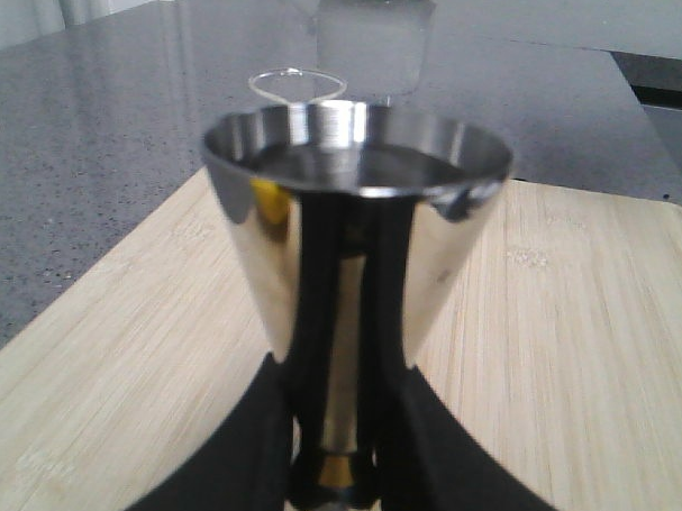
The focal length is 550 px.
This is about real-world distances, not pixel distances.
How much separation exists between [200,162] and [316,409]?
0.32 metres

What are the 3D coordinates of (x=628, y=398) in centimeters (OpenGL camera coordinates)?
(10.3, -5.1, -20.2)

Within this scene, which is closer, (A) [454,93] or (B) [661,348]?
(B) [661,348]

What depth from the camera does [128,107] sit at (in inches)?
17.90

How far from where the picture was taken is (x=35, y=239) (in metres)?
0.29

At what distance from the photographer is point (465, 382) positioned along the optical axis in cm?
20.4

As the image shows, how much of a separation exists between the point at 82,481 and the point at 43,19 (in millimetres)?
611

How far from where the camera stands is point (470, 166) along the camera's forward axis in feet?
0.33

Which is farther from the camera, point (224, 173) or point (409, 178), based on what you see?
point (409, 178)

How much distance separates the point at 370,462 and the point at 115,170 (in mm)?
335

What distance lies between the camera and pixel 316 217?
0.07 metres

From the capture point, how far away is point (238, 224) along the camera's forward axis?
0.249 feet

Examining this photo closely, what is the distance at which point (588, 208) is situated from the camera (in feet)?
1.03

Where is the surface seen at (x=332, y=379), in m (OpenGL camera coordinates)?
(-0.001, -0.019, -0.085)

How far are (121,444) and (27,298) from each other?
11.6cm

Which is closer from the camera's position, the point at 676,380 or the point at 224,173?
the point at 224,173

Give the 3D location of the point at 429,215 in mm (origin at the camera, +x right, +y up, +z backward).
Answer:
(11, 5, -68)

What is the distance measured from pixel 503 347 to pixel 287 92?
0.36m

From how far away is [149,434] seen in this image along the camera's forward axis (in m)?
0.18

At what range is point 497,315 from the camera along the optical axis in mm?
235

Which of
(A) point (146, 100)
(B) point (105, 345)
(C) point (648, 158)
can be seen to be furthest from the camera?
(A) point (146, 100)

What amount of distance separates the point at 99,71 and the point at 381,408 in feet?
1.75

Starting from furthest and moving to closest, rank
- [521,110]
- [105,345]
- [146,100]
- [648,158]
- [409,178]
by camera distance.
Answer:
[521,110] > [146,100] > [648,158] > [105,345] > [409,178]
